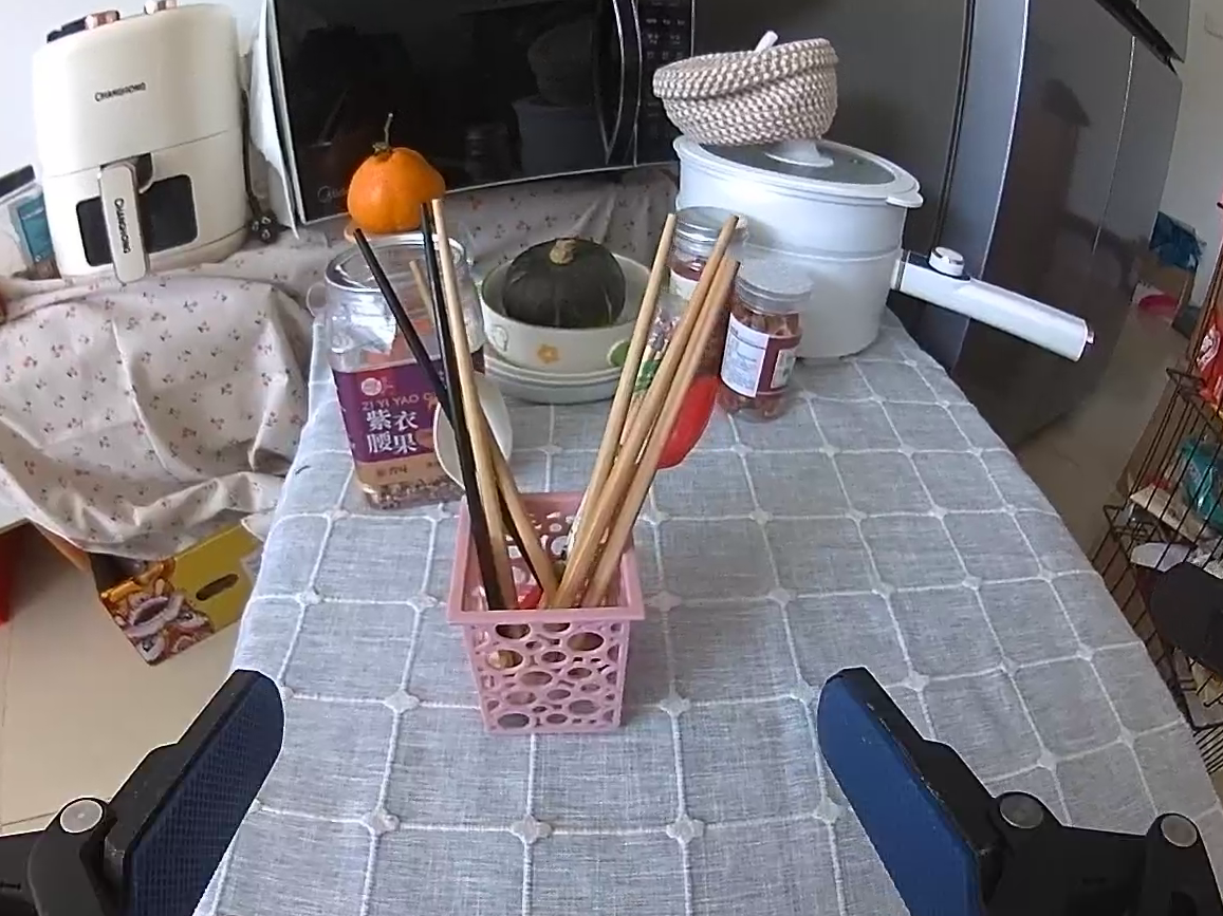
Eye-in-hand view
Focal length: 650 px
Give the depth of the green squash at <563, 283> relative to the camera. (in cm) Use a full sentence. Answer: The green squash at <563, 283> sits 48.5 cm from the camera.
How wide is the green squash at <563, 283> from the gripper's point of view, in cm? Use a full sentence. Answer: In reality, the green squash at <563, 283> is 10.0 cm wide.
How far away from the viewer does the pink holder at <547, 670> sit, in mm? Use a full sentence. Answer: In camera coordinates, the pink holder at <547, 670> has a depth of 277 mm.
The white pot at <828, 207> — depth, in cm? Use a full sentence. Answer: The distance from the camera to the white pot at <828, 207> is 45.7 cm.
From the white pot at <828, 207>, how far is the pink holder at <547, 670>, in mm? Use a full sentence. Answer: The pink holder at <547, 670> lies at a distance from the white pot at <828, 207> of about 422 mm.
